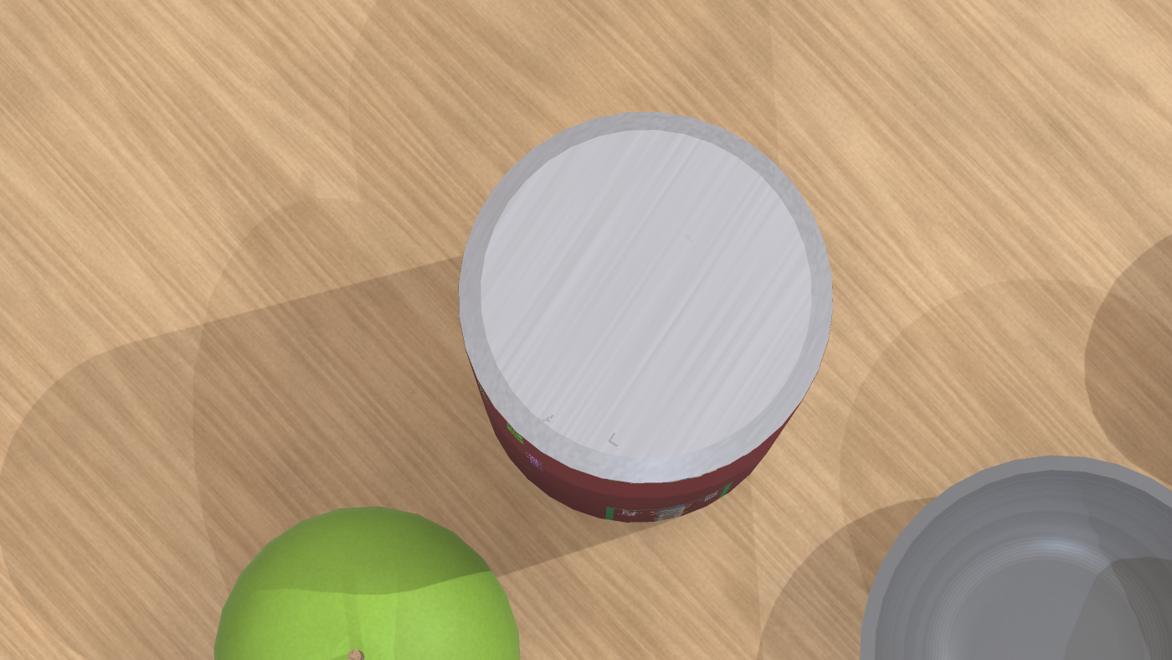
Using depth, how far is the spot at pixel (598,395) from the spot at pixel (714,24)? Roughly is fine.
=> approximately 6 inches
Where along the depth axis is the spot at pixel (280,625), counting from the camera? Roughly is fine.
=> approximately 24 inches
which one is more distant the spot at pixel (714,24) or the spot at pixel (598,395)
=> the spot at pixel (714,24)
